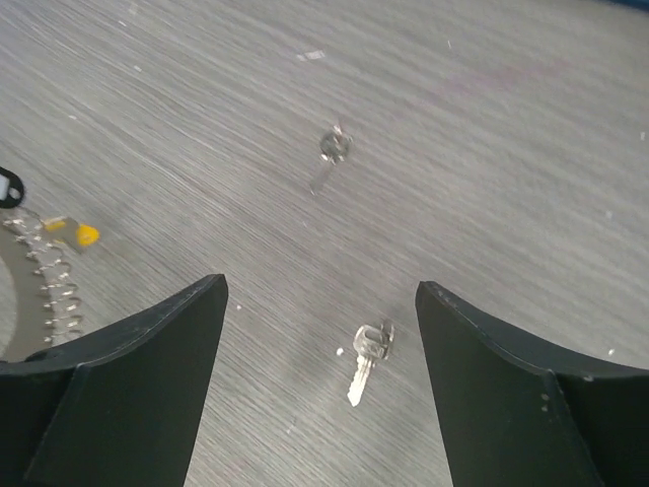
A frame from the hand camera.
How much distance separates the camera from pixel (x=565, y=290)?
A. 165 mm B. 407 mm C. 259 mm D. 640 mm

C.

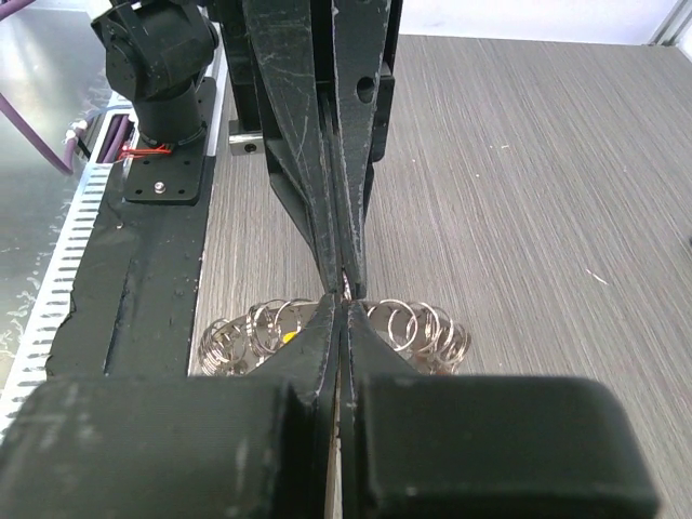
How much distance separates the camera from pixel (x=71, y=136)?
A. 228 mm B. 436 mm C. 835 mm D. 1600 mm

B.

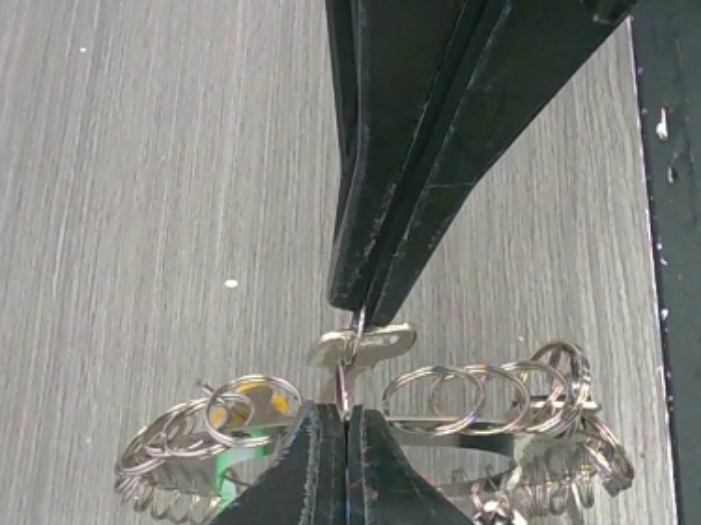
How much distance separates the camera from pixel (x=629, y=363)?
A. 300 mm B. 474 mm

A.

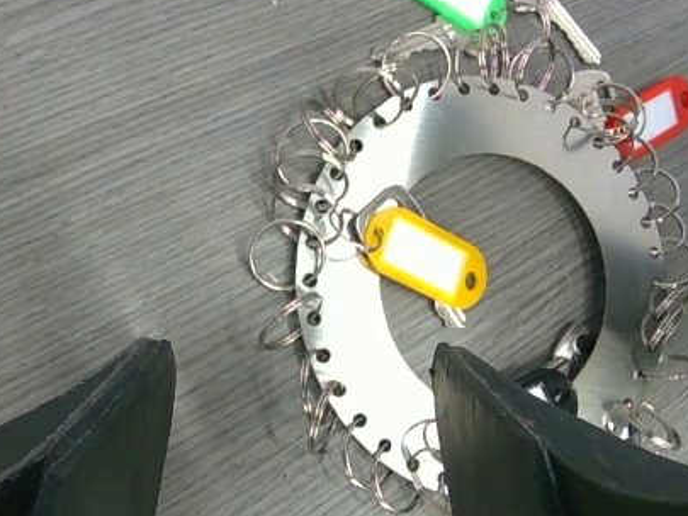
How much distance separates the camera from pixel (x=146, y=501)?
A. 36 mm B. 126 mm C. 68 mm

B.

